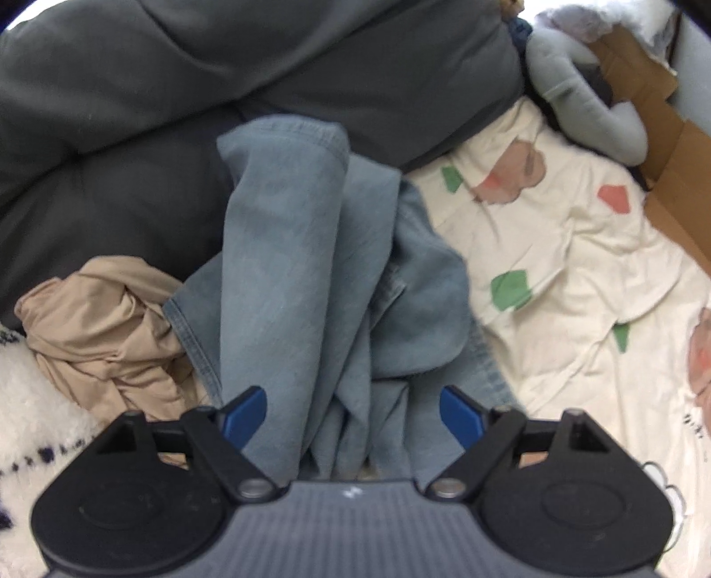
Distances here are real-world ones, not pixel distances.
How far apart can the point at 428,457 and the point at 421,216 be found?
226 millimetres

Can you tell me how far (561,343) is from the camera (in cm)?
32.9

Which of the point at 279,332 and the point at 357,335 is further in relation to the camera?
the point at 357,335

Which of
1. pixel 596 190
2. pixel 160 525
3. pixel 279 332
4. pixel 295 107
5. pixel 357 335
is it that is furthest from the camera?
pixel 596 190

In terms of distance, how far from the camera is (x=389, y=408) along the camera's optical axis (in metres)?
0.27

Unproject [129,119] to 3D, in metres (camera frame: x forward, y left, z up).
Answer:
(0.223, 0.220, 0.189)

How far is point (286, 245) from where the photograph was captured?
0.676 feet

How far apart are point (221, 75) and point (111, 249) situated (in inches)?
8.44

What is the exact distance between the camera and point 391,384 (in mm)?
282

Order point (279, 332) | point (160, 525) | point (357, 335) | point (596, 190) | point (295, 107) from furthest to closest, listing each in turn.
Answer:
1. point (596, 190)
2. point (295, 107)
3. point (357, 335)
4. point (279, 332)
5. point (160, 525)

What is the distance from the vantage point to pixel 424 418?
303mm

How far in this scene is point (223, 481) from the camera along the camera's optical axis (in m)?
0.07

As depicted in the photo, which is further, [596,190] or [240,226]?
[596,190]

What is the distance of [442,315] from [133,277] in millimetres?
307

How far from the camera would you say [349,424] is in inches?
9.65

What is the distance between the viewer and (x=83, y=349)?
0.747 ft

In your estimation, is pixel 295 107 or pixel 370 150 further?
pixel 370 150

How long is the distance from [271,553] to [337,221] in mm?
205

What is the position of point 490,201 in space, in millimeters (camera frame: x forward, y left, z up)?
(424, -194, 161)

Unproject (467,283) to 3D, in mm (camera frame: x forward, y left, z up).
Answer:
(285, -102, 27)

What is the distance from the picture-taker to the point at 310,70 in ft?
0.95

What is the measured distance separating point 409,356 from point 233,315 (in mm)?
149

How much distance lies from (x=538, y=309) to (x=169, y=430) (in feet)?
1.24
